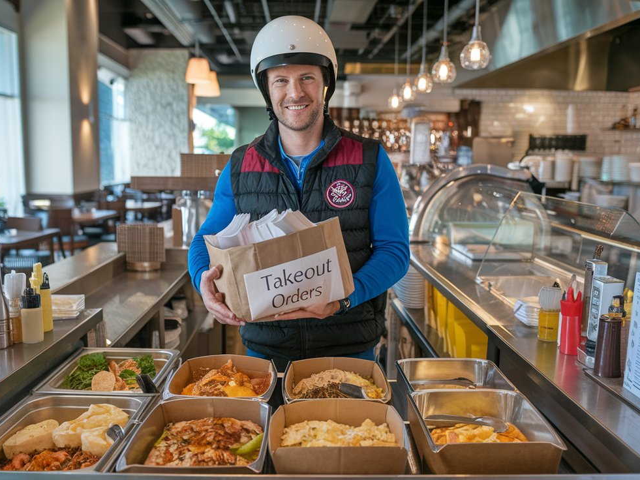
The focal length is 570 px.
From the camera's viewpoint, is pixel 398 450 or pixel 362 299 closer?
pixel 398 450

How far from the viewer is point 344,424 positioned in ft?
4.40

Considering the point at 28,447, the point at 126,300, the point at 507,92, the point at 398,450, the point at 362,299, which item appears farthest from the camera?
the point at 507,92

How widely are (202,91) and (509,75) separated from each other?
5.41 m

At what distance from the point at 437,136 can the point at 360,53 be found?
16.9ft

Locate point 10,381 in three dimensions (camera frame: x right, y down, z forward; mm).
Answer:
(-831, 379, 1503)

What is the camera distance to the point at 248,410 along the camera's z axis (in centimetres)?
137

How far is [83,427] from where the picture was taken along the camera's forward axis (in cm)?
140

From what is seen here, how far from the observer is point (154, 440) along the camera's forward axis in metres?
1.29

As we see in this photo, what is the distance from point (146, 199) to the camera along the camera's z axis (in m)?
11.4

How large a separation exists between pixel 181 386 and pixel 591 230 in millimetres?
1884

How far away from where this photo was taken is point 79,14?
10.2 m

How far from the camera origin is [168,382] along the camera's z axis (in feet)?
4.84

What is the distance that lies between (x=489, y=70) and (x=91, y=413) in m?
9.10

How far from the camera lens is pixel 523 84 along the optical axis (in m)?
10.4

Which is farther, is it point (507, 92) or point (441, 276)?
point (507, 92)

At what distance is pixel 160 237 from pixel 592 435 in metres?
3.14

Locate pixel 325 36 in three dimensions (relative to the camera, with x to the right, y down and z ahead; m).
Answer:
(0.02, -0.68, 1.90)

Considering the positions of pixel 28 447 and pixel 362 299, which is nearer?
pixel 28 447

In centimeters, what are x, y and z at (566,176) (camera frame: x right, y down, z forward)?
(376, -97, 870)

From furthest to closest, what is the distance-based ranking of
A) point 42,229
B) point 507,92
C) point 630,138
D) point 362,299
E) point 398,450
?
1. point 507,92
2. point 630,138
3. point 42,229
4. point 362,299
5. point 398,450

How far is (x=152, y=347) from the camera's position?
326 cm

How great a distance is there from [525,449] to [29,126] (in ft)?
34.8
